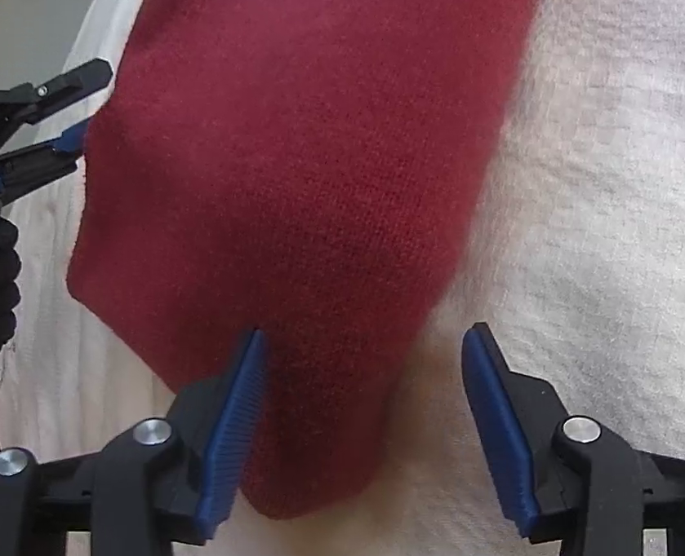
Less than 0.07 m from the camera: is that where point <345, 205> is? Yes or no?
no
Less than 0.24 m from the camera: is that where point <20, 356> is? Yes or no?
no
Less than 0.33 m from the camera: is that where point <316, 316> is? Yes or no?
yes
Less than 0.07 m from the camera: is that where point <523, 400> is? Yes or no?
no
Less than 0.3 m from the camera: is that where point <365, 337> is? Yes or no?
yes
